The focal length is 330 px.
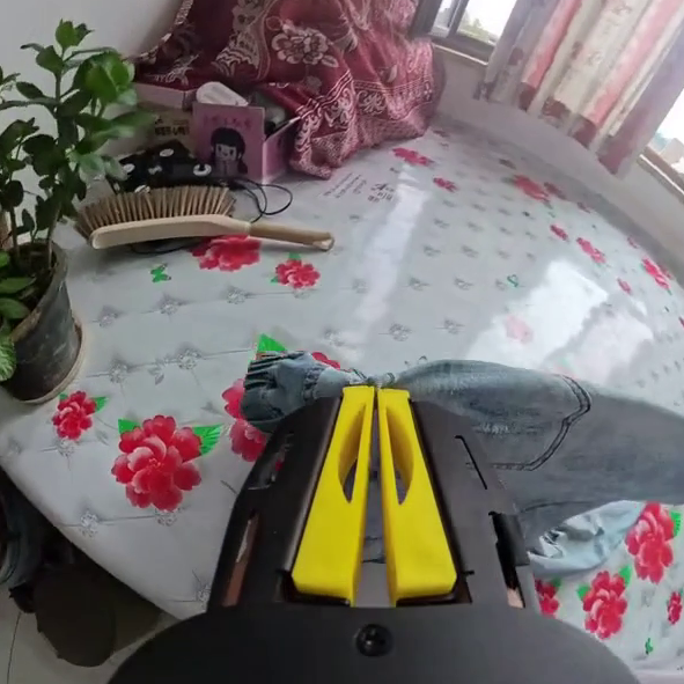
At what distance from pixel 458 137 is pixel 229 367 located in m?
1.479

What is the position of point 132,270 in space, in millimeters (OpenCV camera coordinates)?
(-400, -145, 552)

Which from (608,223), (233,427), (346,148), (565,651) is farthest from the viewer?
(608,223)

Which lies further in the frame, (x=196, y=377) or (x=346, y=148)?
(x=346, y=148)

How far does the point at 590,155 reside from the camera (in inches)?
45.76

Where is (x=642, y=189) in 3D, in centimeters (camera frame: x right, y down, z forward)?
(148.9, -86.2, 111.4)

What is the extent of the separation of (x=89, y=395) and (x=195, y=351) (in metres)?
0.181

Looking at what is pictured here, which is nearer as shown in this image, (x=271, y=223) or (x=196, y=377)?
(x=196, y=377)

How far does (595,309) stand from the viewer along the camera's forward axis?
2.457 feet

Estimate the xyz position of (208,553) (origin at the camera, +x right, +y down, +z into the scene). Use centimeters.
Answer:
(-16.6, 24.1, 31.6)

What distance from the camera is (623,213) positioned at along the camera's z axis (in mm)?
1278

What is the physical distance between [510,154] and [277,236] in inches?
54.48

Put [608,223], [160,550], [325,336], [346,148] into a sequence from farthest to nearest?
[608,223] > [346,148] > [325,336] > [160,550]

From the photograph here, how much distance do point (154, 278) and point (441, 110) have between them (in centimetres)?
159.2

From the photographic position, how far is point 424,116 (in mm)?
1263

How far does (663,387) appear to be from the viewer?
0.634 meters

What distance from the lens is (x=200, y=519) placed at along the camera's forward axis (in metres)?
0.340

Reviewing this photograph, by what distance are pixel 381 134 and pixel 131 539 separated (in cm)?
127.1

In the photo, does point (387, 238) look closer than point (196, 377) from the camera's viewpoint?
No

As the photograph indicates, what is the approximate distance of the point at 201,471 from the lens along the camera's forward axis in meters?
0.376

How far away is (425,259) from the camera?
694 mm

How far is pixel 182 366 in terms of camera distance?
0.458 metres

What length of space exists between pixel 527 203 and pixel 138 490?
1368 mm
